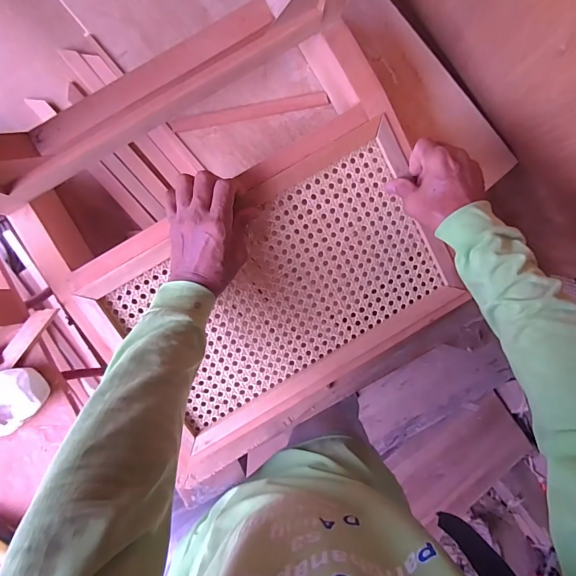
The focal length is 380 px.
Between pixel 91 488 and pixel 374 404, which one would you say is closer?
pixel 91 488

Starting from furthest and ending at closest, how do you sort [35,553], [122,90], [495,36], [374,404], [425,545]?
[374,404], [495,36], [122,90], [425,545], [35,553]

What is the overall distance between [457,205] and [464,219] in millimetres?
20

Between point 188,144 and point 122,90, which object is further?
point 188,144

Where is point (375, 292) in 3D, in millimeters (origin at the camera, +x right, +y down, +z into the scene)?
(122, 6, 536)

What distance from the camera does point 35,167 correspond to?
422 mm

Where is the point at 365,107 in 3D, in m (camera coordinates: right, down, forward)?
(0.097, -0.226, 0.481)

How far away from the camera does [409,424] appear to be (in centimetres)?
146.3

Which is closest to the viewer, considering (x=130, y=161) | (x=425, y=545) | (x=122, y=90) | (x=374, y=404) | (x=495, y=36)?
(x=425, y=545)

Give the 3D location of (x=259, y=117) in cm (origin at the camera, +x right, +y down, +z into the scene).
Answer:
(-4.3, -25.3, 56.9)

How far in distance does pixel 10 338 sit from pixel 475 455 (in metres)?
1.570

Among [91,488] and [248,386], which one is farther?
[248,386]

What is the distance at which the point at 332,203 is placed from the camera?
0.504 metres

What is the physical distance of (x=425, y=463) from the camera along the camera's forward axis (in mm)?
1473

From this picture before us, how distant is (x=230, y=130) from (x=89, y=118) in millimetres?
204

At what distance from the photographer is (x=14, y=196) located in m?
0.445

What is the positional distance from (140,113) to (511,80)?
18.37 inches

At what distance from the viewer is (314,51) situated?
20.95 inches

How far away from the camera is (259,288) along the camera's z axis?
51.3 centimetres

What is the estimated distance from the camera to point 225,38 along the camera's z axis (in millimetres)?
434

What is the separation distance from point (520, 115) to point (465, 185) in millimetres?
210

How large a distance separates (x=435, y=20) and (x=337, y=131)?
27.5cm

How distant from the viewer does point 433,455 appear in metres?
1.479
